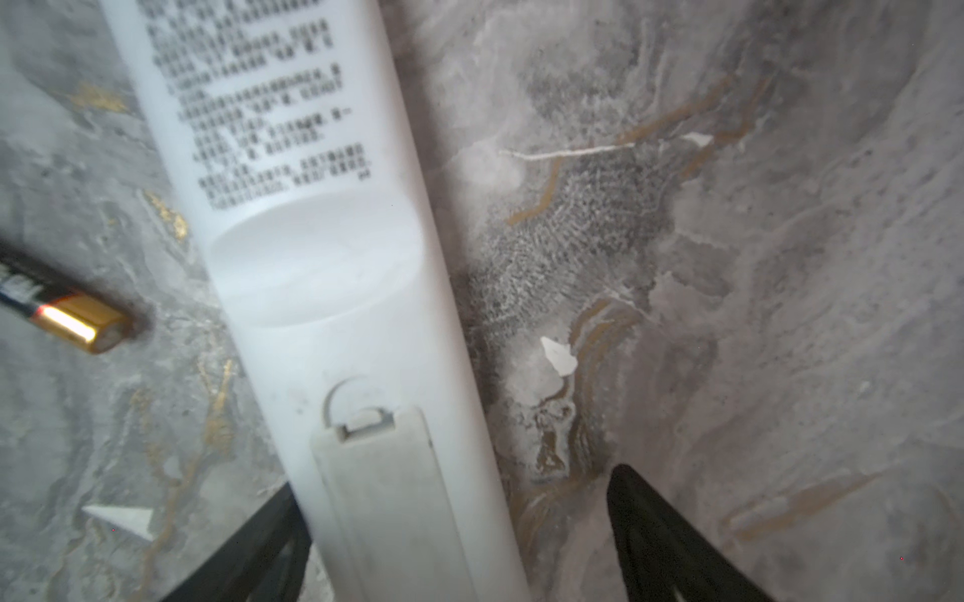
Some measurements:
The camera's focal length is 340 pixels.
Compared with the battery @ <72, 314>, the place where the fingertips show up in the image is lower.
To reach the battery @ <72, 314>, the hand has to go left.
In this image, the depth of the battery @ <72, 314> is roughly 7.7 cm.
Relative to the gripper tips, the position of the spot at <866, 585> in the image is lower.
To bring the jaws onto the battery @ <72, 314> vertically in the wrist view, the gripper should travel 4.9 cm up.
